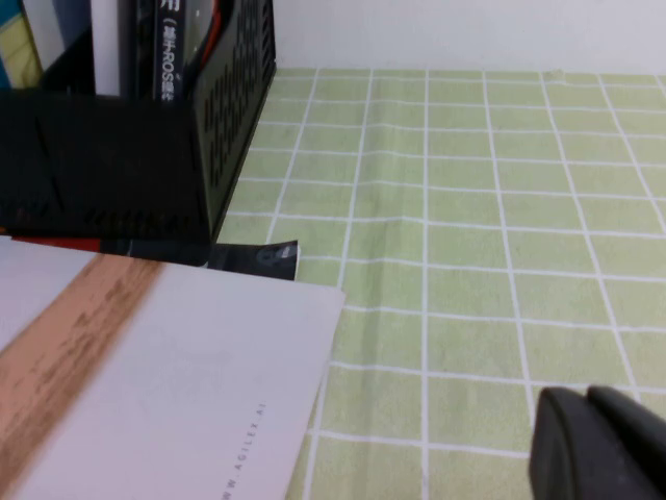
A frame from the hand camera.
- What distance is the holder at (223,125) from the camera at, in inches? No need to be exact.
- 15 inches.
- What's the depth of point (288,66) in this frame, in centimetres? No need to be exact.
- 56 centimetres.
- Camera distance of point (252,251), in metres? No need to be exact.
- 0.36 metres.
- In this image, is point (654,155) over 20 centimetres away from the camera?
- Yes.
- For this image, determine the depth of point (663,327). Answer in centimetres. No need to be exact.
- 32 centimetres.
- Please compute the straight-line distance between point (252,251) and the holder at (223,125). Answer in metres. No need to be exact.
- 0.08 metres.
